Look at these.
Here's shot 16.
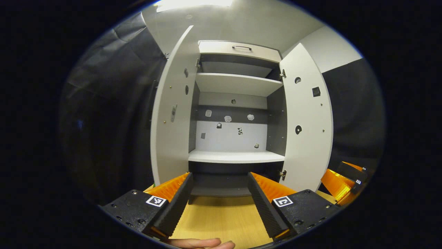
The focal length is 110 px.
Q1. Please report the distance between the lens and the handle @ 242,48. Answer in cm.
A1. 45.7

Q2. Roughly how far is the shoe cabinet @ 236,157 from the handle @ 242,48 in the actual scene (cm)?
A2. 66.0

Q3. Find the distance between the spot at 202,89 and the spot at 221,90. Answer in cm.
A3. 11.9

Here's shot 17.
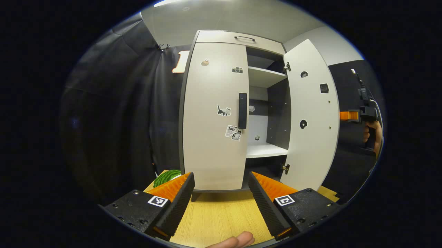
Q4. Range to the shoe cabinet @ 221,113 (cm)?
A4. 40.9

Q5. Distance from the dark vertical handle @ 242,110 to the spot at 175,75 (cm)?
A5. 71.9

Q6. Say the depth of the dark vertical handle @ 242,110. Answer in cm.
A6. 38.5

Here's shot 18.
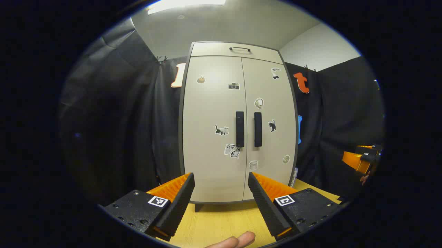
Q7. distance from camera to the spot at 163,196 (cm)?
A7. 7.3

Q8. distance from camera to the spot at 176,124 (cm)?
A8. 81.1

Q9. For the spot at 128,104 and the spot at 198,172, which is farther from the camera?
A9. spot at 128,104

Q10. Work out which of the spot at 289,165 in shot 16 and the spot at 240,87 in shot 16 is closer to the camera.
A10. spot at 289,165 in shot 16

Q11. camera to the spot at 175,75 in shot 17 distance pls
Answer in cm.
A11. 76.6

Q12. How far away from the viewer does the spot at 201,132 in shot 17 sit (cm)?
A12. 40.9

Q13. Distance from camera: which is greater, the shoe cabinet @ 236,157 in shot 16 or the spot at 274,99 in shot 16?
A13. spot at 274,99 in shot 16

